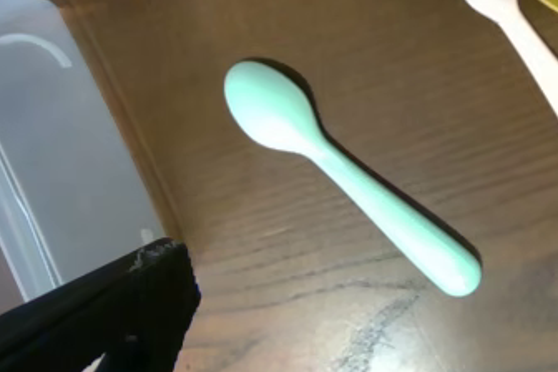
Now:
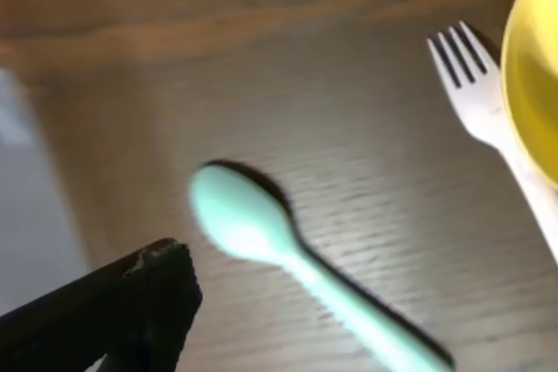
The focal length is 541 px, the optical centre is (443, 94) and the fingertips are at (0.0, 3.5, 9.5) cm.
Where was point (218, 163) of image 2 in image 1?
[250, 59]
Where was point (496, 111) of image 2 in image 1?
out of view
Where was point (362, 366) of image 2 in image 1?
[390, 270]
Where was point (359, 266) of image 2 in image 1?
[383, 155]
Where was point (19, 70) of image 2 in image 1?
out of view
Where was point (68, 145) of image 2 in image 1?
[123, 54]
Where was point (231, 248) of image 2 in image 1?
[263, 138]
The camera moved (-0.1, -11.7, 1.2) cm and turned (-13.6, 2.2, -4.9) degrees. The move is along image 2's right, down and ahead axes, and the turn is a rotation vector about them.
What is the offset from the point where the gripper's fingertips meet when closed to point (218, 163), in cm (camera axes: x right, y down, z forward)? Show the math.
Match in image 1: (250, 59)
Lens distortion: small
Without the rotation = (250, 59) rotated by (13.6, -2.2, 4.9) degrees = (226, -95)
Disparity in y = -95 - 163 = -258 px
Pixels from centre = -95 - 94 = -189 px
Depth = (focal length * move down - pixels from centre * move ahead) / disparity = (541 * (-11.7) - (-189) * 1.2) / (-258) = (-6329.7 - (-226.8)) / (-258) = -6102.9 / (-258) = 23.7 cm
Right of the camera = (x - centre x) * depth / focal length = (218 - 443) * 23.7 / 541 = -9.9 cm
Down from the camera = (y - centre y) * depth / focal length = (163 - 94) * 23.7 / 541 = 3.0 cm
Offset = (right, down, depth) - fingertips = (-9.9, 3.0, 23.7) - (0.0, 3.5, 9.5) = (-9.9, -0.5, 14.2) cm
Is that point where the fingertips would close? no
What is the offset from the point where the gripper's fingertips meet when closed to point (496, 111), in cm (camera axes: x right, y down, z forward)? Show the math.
Match in image 1: out of view, so can't triangulate
Depth by eye ≈ 22.4 cm
Right of the camera = (x - centre x) * depth / focal length = (496 - 443) * 22.4 / 541 = 2.2 cm
Down from the camera = (y - centre y) * depth / focal length = (111 - 94) * 22.4 / 541 = 0.7 cm
Offset = (right, down, depth) - fingertips = (2.2, 0.7, 22.4) - (0.0, 3.5, 9.5) = (2.2, -2.8, 12.9) cm
Is that point where the fingertips would close? no
